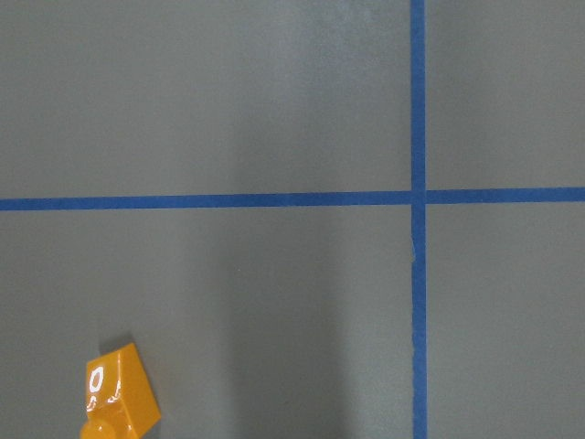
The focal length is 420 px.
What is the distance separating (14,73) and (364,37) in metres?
0.286

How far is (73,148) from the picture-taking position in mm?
341

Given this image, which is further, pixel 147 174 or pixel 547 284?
pixel 147 174

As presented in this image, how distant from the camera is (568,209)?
0.953ft

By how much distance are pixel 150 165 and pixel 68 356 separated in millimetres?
171

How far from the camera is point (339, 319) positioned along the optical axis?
31.3cm

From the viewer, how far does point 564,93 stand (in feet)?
0.950

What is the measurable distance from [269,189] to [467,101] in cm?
15.5

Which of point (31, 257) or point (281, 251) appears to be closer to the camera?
point (281, 251)

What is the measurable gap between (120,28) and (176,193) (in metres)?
0.139

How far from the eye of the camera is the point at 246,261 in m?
0.323

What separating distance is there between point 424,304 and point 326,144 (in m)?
0.136

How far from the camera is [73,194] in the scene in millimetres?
342

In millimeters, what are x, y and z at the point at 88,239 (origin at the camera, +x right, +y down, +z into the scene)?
(-166, 17, 341)

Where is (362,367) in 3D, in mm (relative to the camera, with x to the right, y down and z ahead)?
(51, 110, 311)

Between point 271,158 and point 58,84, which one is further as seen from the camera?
point 58,84

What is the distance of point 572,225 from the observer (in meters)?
0.290

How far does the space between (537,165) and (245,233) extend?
0.213 meters

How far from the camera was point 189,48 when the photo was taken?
32.7 cm

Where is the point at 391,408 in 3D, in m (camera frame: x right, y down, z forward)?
(0.072, 0.139, 0.308)

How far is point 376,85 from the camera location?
30.7 cm
